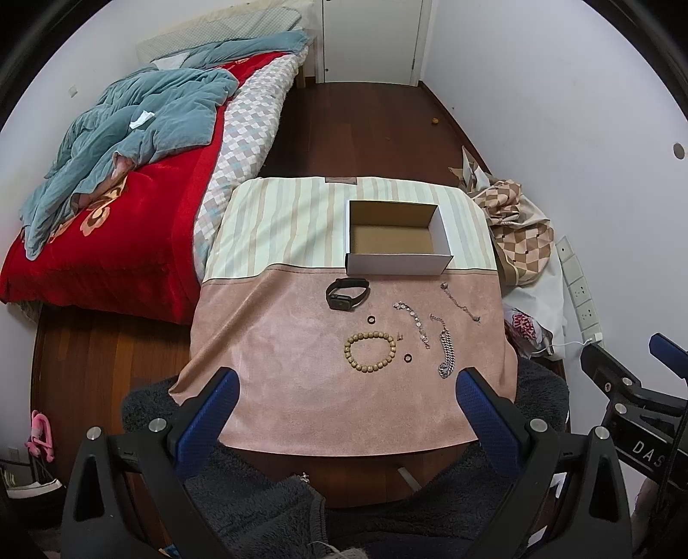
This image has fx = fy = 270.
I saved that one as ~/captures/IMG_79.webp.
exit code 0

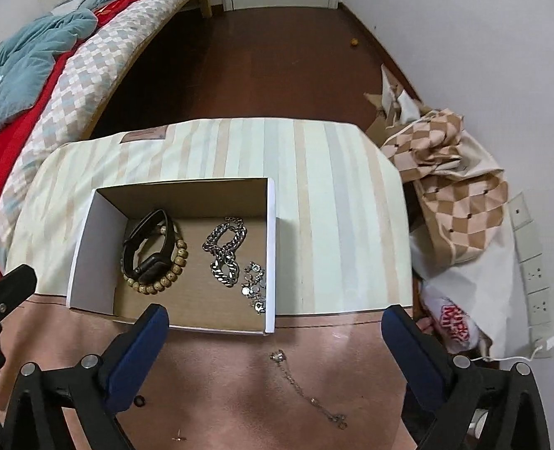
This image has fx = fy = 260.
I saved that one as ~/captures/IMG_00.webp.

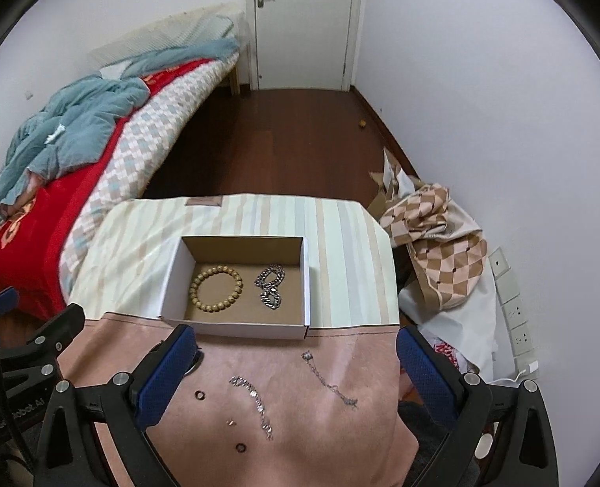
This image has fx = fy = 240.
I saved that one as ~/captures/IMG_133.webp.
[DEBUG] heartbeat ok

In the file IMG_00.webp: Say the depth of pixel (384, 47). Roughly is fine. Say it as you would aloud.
One thousand ninety-four millimetres
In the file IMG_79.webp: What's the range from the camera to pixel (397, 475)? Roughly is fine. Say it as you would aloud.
Six hundred ninety-four millimetres
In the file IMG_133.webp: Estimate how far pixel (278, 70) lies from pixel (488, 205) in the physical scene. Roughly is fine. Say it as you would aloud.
Two thousand thirty-nine millimetres
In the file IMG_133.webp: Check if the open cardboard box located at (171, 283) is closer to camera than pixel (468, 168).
Yes
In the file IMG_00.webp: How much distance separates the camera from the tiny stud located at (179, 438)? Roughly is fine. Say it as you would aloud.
One hundred seventy-three millimetres
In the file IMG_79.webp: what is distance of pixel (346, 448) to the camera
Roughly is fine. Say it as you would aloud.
Three hundred fifty-one millimetres
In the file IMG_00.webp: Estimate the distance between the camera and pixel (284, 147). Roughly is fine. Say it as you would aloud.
Three hundred two millimetres
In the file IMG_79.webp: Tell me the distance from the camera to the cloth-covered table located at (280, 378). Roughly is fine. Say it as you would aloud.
Three hundred ninety-five millimetres
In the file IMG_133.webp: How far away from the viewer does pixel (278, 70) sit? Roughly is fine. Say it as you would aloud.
One thousand eight hundred nine millimetres
